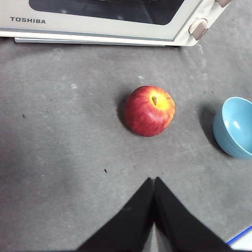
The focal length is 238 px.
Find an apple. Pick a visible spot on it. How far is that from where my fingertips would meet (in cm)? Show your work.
Where the fingertips would meet: at (155, 183), depth ≈ 12.3 cm
Apple: at (149, 110), depth ≈ 32.7 cm
Ahead = object depth - fingertip depth = 32.7 - 12.3 = 20.4 cm
Right of the fingertips ≈ -0.7 cm
Down from the fingertips ≈ -5.1 cm
Straight-line distance = sqrt(ahead^2 + right^2 + down^2) = sqrt(20.4^2 + (-0.7)^2 + (-5.1)^2) = 21.0 cm
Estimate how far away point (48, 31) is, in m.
0.34
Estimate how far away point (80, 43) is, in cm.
40.5
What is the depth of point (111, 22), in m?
0.37
